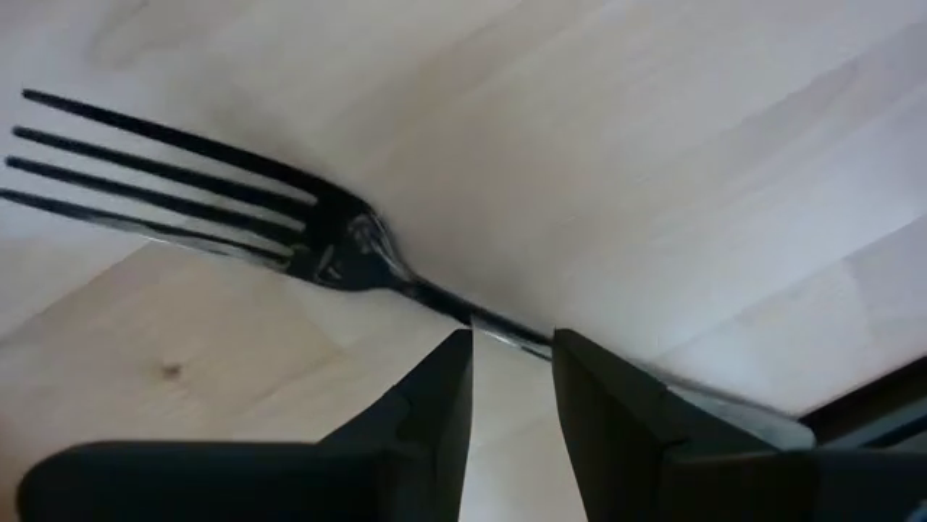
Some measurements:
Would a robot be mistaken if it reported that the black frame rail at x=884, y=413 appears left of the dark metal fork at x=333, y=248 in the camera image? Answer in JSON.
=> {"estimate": "yes"}
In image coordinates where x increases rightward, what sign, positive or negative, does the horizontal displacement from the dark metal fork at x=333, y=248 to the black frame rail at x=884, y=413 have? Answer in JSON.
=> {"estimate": "positive"}
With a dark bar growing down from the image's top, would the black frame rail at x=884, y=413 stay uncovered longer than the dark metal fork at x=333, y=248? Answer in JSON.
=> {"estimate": "yes"}
